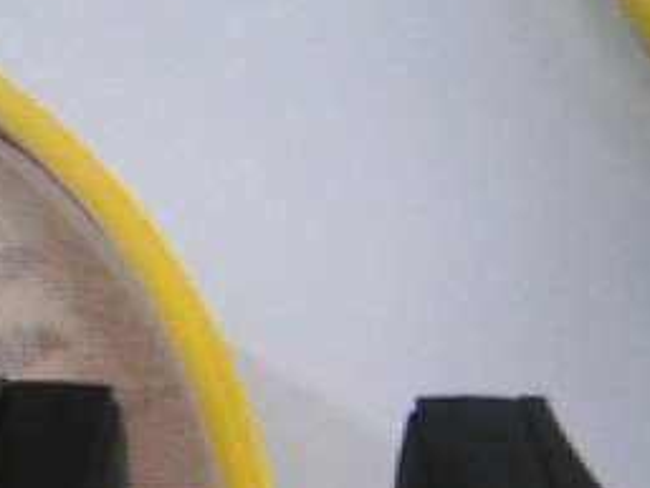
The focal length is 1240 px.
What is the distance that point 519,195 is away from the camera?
33.1 centimetres

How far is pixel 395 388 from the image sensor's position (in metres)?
0.316

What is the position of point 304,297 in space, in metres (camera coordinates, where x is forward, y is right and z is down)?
(0.321, -0.005, 0.014)

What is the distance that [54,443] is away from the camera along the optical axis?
0.336 ft

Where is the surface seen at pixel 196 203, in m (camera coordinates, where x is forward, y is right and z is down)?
(0.327, -0.034, -0.011)

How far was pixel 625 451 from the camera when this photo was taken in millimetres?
315

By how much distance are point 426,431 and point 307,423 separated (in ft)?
0.681

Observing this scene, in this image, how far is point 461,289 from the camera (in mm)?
324

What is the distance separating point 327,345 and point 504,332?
4.5cm

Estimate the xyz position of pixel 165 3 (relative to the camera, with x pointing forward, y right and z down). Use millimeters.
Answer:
(342, -44, -67)

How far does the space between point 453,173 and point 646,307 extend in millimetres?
60

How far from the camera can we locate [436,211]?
0.329 metres

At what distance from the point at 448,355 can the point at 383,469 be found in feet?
0.109

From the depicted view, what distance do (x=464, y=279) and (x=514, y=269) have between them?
14 millimetres

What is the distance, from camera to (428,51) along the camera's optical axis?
341mm

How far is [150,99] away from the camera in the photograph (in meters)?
0.334

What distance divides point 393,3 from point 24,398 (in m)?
0.253

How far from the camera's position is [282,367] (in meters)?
0.316
